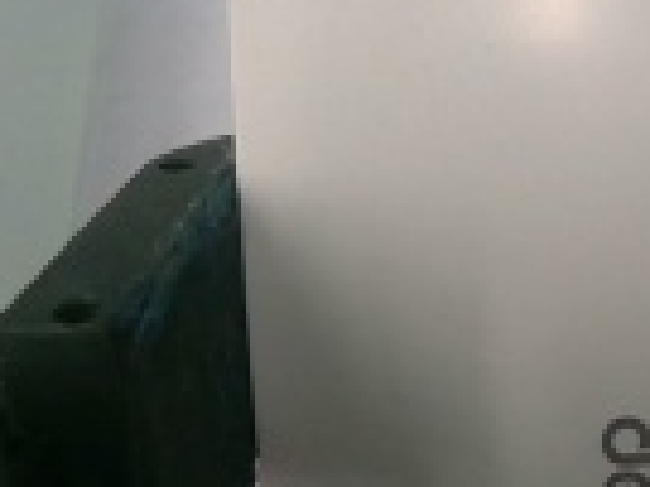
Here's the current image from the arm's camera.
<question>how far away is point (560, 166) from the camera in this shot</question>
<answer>91 millimetres</answer>
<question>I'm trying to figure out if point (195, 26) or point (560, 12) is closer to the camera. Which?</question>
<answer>Point (560, 12)</answer>
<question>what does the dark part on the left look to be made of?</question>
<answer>Hard plastic or painted metal</answer>
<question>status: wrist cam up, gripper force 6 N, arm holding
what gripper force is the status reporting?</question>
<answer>The reported gripper force is 6 N.</answer>
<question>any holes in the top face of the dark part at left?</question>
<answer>Yes, there are two holes in its top face.</answer>
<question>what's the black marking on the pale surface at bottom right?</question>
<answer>Printed lettering, turned sideways</answer>
